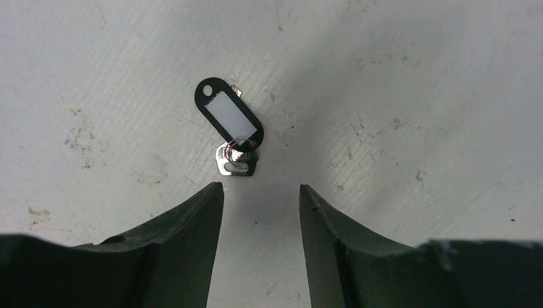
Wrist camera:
Checking: how far is the spot at pixel (499, 238) from the spot at pixel (248, 142)? Measure in cm.
Answer: The distance from the spot at pixel (499, 238) to the spot at pixel (248, 142) is 15.9 centimeters.
Checking: how far is the spot at pixel (349, 201) from the spot at pixel (269, 43)? Measure in cm.
Answer: The distance from the spot at pixel (349, 201) to the spot at pixel (269, 43) is 10.1 centimeters.
Checking: how far is the spot at pixel (178, 59) from the spot at pixel (200, 158)? Measure in cm.
Answer: The distance from the spot at pixel (178, 59) to the spot at pixel (200, 158) is 5.8 centimeters.
distance from camera to the spot at pixel (178, 59)? Measure in cm.
Answer: The estimated depth of the spot at pixel (178, 59) from the camera is 15.6 centimeters.
Are the camera and the spot at pixel (349, 201) more than 30 centimeters apart? Yes or no?
Answer: no
Tell me the distance from the camera to the spot at pixel (248, 142). Measure in cm.
Answer: From where the picture was taken, the spot at pixel (248, 142) is about 16.2 centimeters away.
